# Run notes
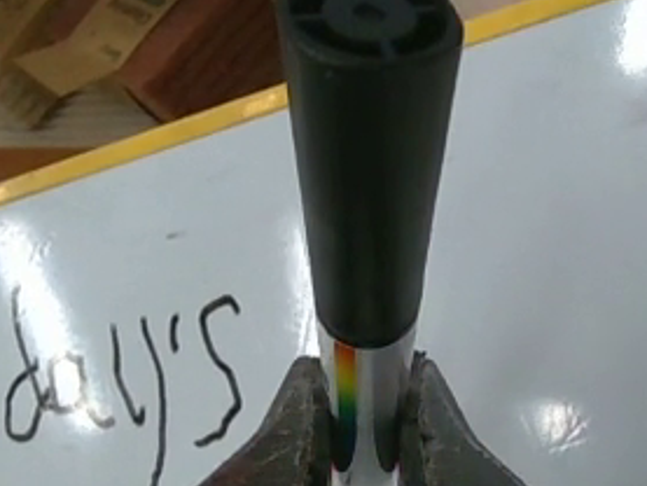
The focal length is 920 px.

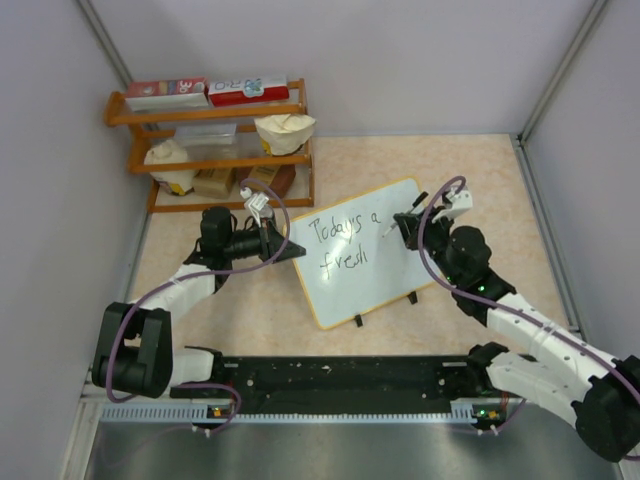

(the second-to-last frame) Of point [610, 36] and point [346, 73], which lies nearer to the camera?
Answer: point [346, 73]
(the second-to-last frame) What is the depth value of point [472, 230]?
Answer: 21.8 cm
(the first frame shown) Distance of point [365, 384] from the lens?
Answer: 10.5 cm
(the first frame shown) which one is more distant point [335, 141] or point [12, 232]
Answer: point [12, 232]
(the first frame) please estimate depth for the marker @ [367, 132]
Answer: 6.9 cm
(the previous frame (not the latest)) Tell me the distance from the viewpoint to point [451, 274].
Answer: 22.1 cm
